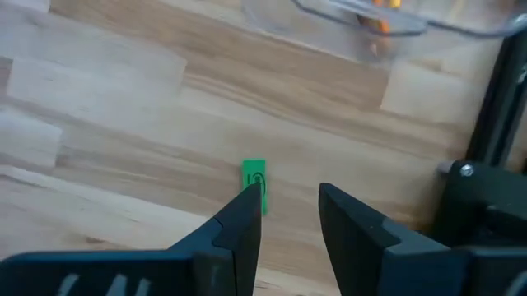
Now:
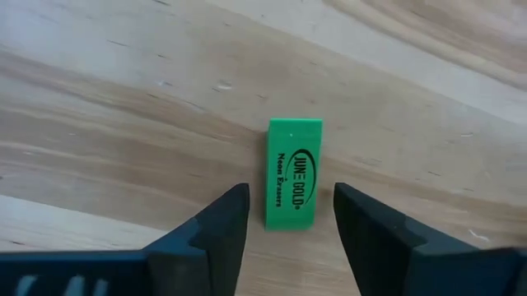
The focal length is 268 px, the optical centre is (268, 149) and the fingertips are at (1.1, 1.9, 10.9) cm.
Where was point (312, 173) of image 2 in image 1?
[263, 183]
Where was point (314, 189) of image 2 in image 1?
[264, 190]
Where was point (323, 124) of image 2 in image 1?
[266, 161]
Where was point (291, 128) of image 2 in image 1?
[252, 163]
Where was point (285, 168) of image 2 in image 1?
[250, 181]
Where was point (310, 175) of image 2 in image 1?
[262, 184]
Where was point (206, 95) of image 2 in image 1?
[213, 150]
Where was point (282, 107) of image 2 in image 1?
[248, 155]
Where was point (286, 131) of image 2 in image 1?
[250, 165]
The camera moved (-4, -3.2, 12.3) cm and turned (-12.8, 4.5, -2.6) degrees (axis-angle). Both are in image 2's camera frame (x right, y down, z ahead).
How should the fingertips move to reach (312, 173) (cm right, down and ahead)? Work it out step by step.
Match in image 1: (263, 183)
Lens distortion: small
Corrected for the turn = (263, 183) rotated by (12.8, -4.5, 2.6) degrees = (242, 122)
Shift in x = 242 − 312 = -70 px
Pixels from centre = 242 − 268 = -26 px
Depth = (focal length × move right − pixels from centre × move ahead) / shift = (268 × (-4) − (-26) × 12.3) / (-70) = (-1072 − (-319.8)) / (-70) = -752.2 / (-70) = 10.7 cm
Right of the camera = (x − centre x) × depth / focal length = (312 − 268) × 10.7 / 268 = 1.8 cm
Down from the camera = (y − centre y) × depth / focal length = (173 − 149) × 10.7 / 268 = 1.0 cm
Offset = (right, down, depth) − fingertips = (1.8, 1.0, 10.7) − (1.1, 1.9, 10.9) = (0.7, -0.9, -0.2) cm
Is that point where the fingertips would close? yes
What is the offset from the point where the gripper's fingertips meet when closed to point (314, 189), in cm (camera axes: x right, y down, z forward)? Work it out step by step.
Match in image 1: (264, 190)
Lens distortion: small
Corrected for the turn = (264, 190) rotated by (12.8, -4.5, 2.6) degrees = (242, 129)
Shift in x = 242 − 314 = -72 px
Pixels from centre = 242 − 268 = -26 px
Depth = (focal length × move right − pixels from centre × move ahead) / shift = (268 × (-4) − (-26) × 12.3) / (-72) = (-1072 − (-319.8)) / (-72) = -752.2 / (-72) = 10.4 cm
Right of the camera = (x − centre x) × depth / focal length = (314 − 268) × 10.4 / 268 = 1.8 cm
Down from the camera = (y − centre y) × depth / focal length = (189 − 149) × 10.4 / 268 = 1.6 cm
Offset = (right, down, depth) − fingertips = (1.8, 1.6, 10.4) − (1.1, 1.9, 10.9) = (0.7, -0.3, -0.5) cm
Is that point where the fingertips would close? yes
